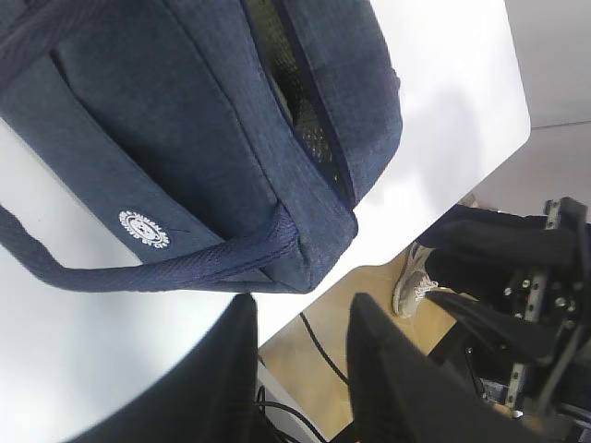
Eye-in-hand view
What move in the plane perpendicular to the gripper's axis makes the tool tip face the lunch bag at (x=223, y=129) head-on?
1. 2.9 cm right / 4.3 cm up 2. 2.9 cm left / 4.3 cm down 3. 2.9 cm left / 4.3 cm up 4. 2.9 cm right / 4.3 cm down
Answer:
3
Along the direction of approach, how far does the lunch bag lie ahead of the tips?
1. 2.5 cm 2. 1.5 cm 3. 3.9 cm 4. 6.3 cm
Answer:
4
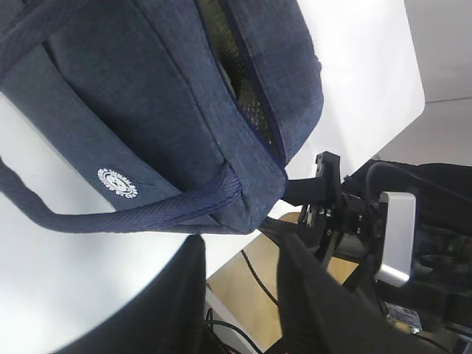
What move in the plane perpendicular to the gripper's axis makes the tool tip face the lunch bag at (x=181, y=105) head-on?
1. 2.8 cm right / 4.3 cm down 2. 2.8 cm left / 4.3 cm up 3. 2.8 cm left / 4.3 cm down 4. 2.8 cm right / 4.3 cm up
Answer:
2
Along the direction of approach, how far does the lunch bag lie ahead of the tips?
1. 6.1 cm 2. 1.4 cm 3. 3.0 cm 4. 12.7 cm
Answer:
1
